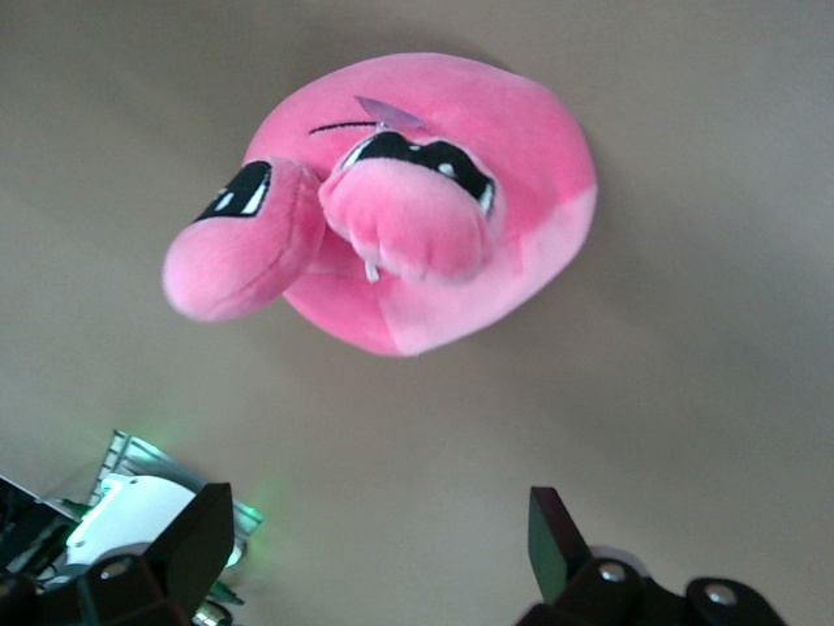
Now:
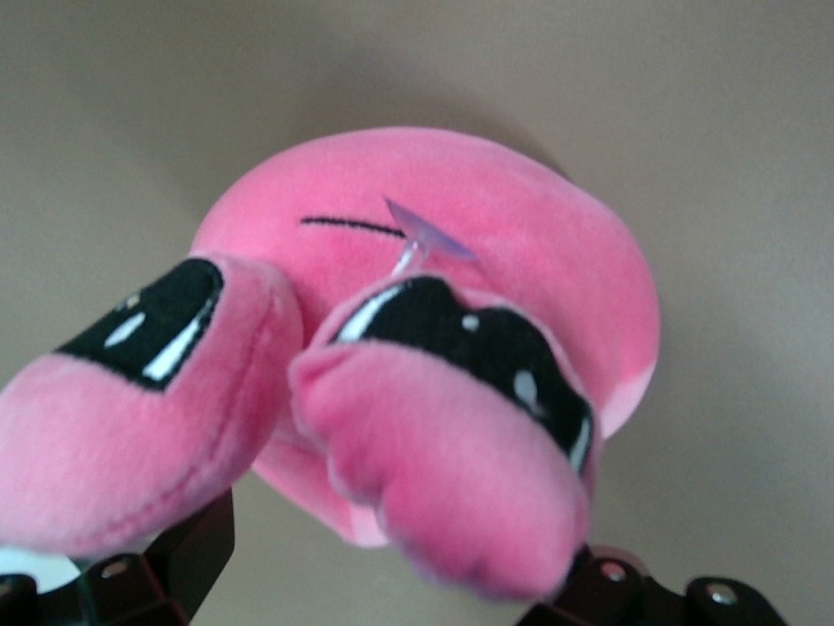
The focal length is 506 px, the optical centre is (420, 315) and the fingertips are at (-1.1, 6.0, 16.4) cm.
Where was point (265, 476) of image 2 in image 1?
[318, 320]
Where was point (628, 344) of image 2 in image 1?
[559, 174]
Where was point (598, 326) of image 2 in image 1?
[528, 161]
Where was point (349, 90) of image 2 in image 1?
[325, 44]
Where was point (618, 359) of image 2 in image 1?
[551, 185]
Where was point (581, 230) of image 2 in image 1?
[505, 97]
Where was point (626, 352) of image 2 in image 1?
[558, 180]
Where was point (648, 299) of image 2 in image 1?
[573, 139]
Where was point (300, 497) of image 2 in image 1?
[348, 327]
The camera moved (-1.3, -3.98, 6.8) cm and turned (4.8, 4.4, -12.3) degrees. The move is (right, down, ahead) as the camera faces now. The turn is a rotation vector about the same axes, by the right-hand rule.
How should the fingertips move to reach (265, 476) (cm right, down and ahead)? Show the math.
In image 1: (318, 320)
Lens distortion: small
Without the rotation = (318, 320) rotated by (-4.8, -4.4, 12.3) degrees = (274, 336)
Shift in y = 336 − 476 = -140 px
Pixels from centre = 336 − 315 = 21 px
Depth = (focal length × move down − pixels from centre × move ahead) ÷ shift = (506 × (-3.98) − 21 × 6.8) ÷ (-140) = (-2013.88 − 142.8) ÷ (-140) = -2156.68 ÷ (-140) = 15.4 cm
Right of the camera = (x − centre x) × depth ÷ focal length = (265 − 420) × 15.4 ÷ 506 = -4.7 cm
Down from the camera = (y − centre y) × depth ÷ focal length = (476 − 315) × 15.4 ÷ 506 = 4.9 cm
From the fingertips = (right, down, depth) − fingertips = (-4.7, 4.9, 15.4) − (-1.1, 6.0, 16.4) = (-3.6, -1.1, -1.0) cm
Would the fingertips close on that exact spot? maybe
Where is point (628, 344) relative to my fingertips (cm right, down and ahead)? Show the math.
In image 1: (559, 174)
Lens distortion: small
Without the rotation = (559, 174) rotated by (-4.8, -4.4, 12.3) degrees = (538, 248)
Shift in y = 248 − 344 = -96 px
Pixels from centre = 248 − 315 = -67 px
Depth = (focal length × move down − pixels from centre × move ahead) ÷ shift = (506 × (-3.98) − (-67) × 6.8) ÷ (-96) = (-2013.88 − (-455.6)) ÷ (-96) = -1558.28 ÷ (-96) = 16.2 cm
Right of the camera = (x − centre x) × depth ÷ focal length = (628 − 420) × 16.2 ÷ 506 = 6.7 cm
Down from the camera = (y − centre y) × depth ÷ focal length = (344 − 315) × 16.2 ÷ 506 = 0.9 cm
From the fingertips = (right, down, depth) − fingertips = (6.7, 0.9, 16.2) − (-1.1, 6.0, 16.4) = (7.8, -5.1, -0.2) cm
Would the fingertips close on that exact spot? no
